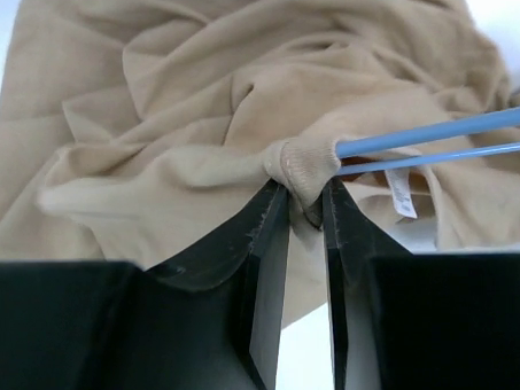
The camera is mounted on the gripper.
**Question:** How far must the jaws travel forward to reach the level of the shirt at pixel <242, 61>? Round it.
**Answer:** Around 5 in

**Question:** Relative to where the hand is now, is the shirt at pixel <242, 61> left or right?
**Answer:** Left

